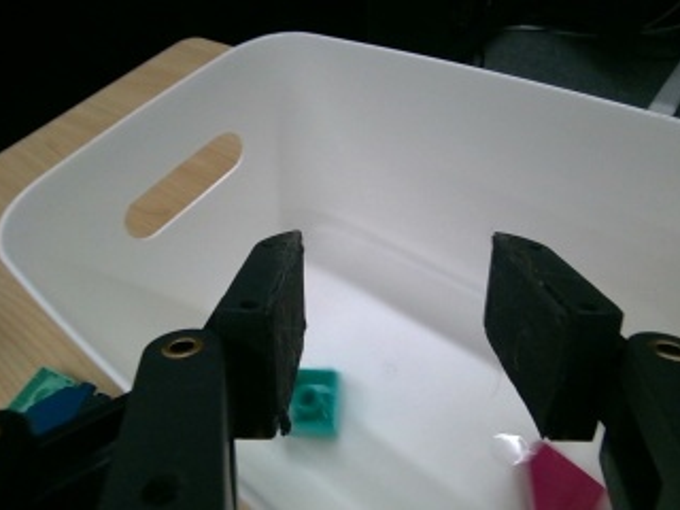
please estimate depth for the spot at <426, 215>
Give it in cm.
Somewhere near 28.4 centimeters.
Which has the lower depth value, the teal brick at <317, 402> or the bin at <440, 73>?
Going with the bin.
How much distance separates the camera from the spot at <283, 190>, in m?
Approximately 0.320 meters.
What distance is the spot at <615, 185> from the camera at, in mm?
Looks like 191 millimeters.
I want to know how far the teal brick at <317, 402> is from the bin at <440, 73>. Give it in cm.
Around 18.3 centimeters, point to point.
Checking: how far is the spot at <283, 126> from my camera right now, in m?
Approximately 0.290 meters.
